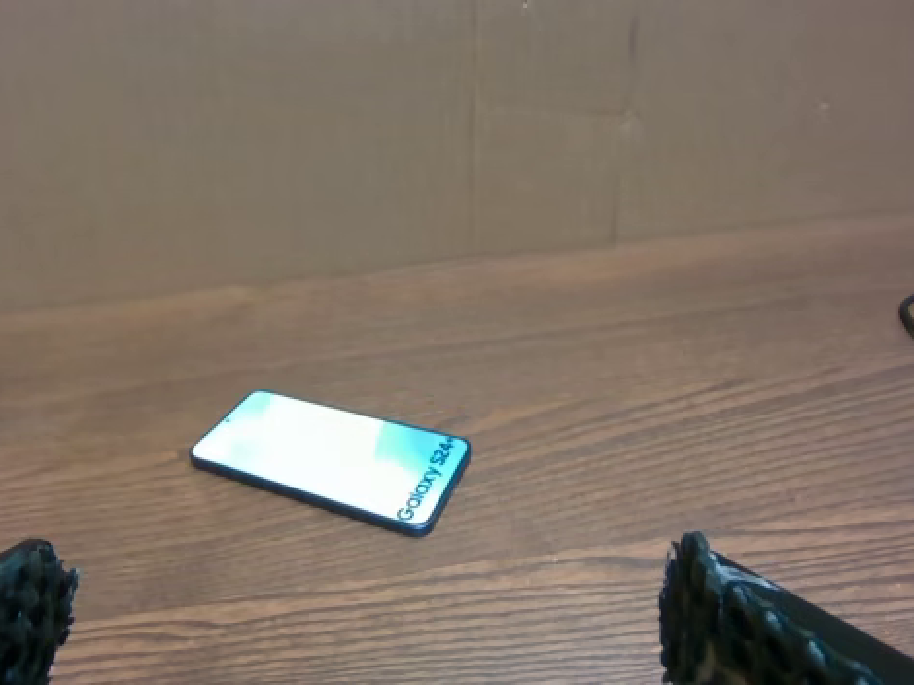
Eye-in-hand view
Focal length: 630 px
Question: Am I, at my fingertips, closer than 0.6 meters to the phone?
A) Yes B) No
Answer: A)

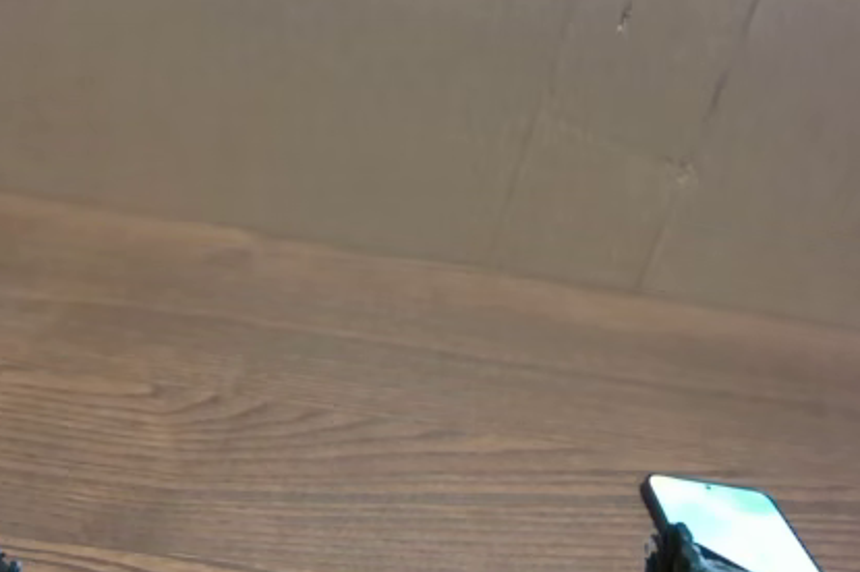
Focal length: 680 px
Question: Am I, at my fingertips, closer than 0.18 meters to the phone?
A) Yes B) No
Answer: B)

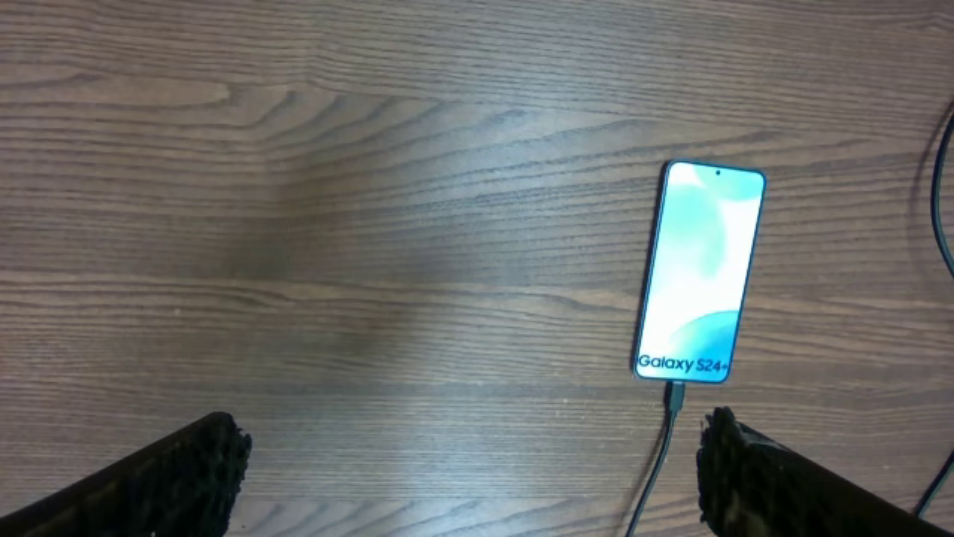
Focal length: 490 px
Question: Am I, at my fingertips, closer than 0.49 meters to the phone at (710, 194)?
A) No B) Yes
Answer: B)

